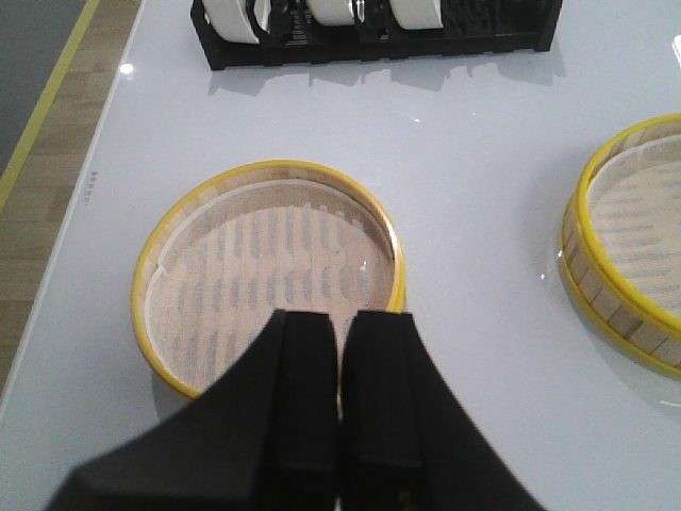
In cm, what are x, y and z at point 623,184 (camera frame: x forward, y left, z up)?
(45.7, -24.5, 4.1)

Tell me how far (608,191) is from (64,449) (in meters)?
0.50

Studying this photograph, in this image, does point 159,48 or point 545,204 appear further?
point 159,48

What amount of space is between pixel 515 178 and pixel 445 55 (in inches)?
7.42

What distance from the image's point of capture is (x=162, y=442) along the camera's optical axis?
70 mm

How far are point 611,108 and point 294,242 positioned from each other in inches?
14.09

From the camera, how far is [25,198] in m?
1.77

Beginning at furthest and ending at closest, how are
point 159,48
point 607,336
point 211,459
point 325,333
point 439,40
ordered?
point 159,48, point 439,40, point 607,336, point 325,333, point 211,459

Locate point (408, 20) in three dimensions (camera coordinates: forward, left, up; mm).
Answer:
(590, -75, 237)

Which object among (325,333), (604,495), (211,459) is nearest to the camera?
(211,459)

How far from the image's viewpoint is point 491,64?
59.8cm

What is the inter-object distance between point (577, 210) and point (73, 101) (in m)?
2.02

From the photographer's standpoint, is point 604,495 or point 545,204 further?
point 545,204

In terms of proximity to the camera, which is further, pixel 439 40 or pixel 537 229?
pixel 439 40

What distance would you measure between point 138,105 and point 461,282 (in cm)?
42.8

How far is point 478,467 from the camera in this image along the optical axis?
0.237 ft

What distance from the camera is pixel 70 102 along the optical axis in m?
1.98

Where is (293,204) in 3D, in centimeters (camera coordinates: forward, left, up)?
(49.6, 4.6, 2.6)

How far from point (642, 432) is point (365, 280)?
0.761 ft

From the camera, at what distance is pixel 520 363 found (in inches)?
16.41

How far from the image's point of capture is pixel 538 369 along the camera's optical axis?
0.41 m

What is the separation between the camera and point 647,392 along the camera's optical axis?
0.40 m

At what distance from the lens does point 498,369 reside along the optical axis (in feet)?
1.37
